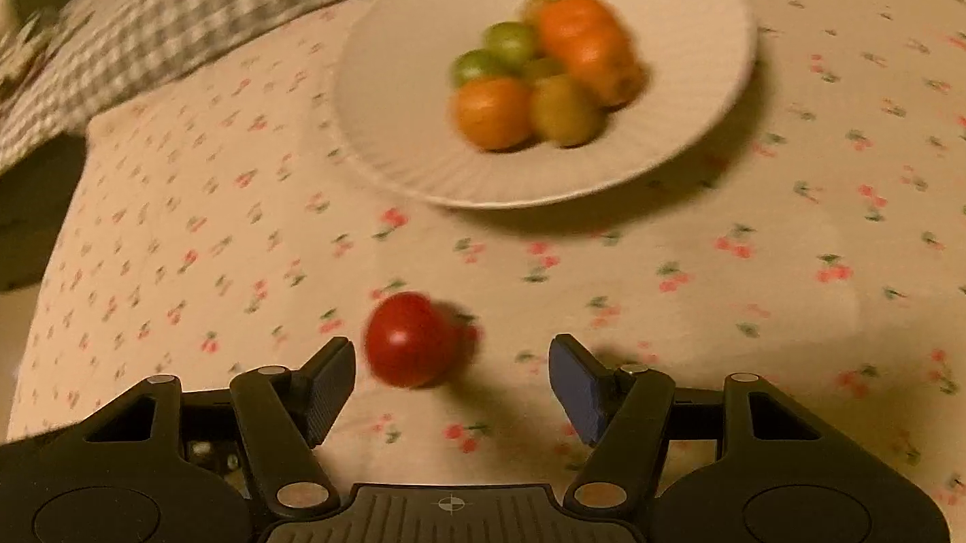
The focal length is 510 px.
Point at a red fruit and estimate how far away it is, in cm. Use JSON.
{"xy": [409, 336], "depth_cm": 18.5}
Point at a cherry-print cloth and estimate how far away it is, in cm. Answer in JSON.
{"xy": [817, 247], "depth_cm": 16.4}
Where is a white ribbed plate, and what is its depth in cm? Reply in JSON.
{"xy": [684, 7], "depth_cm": 21.6}
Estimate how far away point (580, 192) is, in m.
0.172
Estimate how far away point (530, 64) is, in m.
0.231
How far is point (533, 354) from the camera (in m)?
0.191
